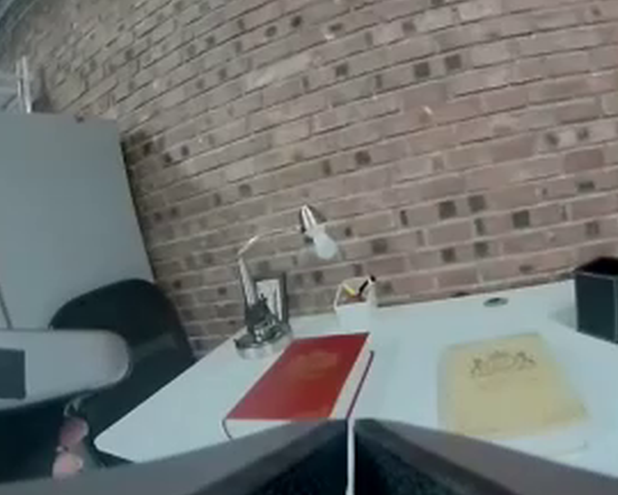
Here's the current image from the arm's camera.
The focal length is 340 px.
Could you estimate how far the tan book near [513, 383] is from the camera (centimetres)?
36.5 cm
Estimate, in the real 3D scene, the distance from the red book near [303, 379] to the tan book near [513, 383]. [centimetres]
31.2 cm
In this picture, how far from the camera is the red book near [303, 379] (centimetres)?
53.3 cm
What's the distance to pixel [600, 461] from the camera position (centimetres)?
24.9 cm
